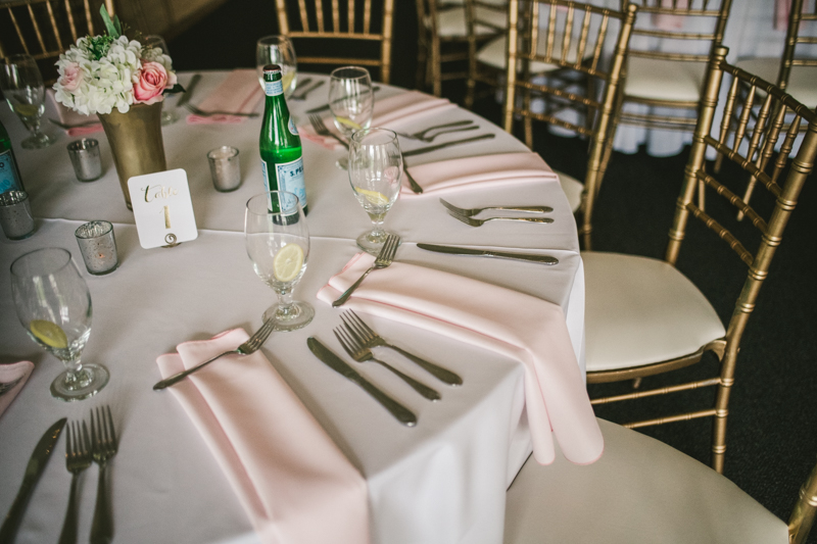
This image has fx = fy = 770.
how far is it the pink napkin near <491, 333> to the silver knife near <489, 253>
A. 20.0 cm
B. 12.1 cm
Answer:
A
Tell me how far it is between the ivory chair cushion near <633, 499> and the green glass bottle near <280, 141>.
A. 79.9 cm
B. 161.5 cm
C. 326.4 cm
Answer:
A
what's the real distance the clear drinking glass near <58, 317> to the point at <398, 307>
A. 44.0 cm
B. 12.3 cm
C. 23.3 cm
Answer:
A
